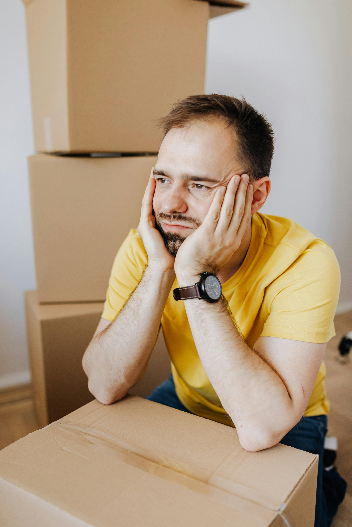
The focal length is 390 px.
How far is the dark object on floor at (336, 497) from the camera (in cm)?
113.8
